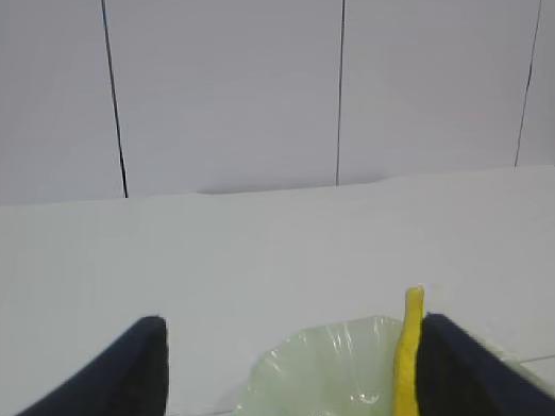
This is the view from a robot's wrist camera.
Along the gripper frame's vertical axis, how far is the pale green plate at (307, 403) from where the gripper points? 195 millimeters down
sideways move needed to align with the banana at (405, 397)? 84 millimeters right
For the next grasp on the pale green plate at (307, 403), shift left or shift right? right
Tool frame: the banana at (405, 397)'s up/down offset from the tool axis? 183 millimeters down
